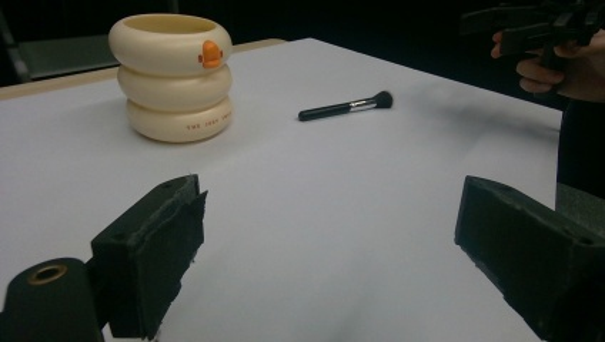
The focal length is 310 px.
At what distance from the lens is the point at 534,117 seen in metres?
0.46

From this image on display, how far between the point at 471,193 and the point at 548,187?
30.1 cm

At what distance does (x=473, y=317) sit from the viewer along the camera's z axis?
0.618 feet

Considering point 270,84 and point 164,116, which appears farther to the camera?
point 270,84

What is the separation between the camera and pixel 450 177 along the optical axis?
310 mm

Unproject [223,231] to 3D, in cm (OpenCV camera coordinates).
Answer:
(-5.6, 4.3, 21.8)

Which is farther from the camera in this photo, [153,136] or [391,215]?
[153,136]

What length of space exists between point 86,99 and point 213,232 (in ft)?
0.85

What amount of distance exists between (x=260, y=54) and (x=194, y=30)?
0.24 metres

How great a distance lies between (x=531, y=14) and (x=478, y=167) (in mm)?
192

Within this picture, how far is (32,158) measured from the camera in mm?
255

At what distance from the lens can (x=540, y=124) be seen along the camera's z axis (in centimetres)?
44.6

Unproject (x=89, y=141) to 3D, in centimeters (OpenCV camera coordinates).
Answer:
(-19.7, -2.7, 28.4)

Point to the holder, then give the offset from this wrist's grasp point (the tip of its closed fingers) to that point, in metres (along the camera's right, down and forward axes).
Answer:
(171, 77), offset (-0.120, -0.087, 0.147)

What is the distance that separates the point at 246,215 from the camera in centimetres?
23.3

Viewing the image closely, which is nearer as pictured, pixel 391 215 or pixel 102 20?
pixel 391 215

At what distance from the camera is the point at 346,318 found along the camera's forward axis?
17.8 cm

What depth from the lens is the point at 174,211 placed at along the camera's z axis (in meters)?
0.07
